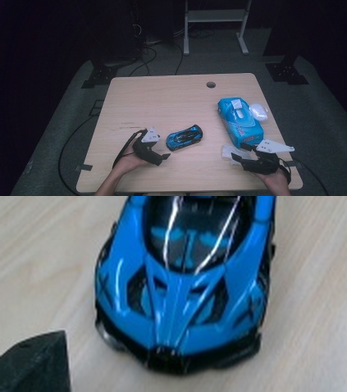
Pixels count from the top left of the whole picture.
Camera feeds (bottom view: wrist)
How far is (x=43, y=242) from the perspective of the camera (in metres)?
0.190

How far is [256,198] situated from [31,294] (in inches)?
4.18

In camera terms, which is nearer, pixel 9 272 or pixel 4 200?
pixel 9 272

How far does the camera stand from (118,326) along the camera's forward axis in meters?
0.143

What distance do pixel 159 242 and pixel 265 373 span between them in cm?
6.6

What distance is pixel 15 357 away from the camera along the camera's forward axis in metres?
0.080

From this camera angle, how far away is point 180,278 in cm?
14.5

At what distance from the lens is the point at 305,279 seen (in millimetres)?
167

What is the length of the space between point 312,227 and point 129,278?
0.311 feet

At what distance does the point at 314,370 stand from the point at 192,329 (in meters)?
0.051

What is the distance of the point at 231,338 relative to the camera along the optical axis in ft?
0.454

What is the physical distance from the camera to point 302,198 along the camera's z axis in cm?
19.4

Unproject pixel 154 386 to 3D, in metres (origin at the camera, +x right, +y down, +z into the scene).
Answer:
(-0.007, 0.035, 0.146)

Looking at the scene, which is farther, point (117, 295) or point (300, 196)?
point (300, 196)

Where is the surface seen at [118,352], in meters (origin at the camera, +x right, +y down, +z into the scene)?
(-0.022, 0.024, 0.155)

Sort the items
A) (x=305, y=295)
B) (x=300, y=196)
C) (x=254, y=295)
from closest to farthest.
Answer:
(x=254, y=295), (x=305, y=295), (x=300, y=196)

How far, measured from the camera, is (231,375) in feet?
0.479
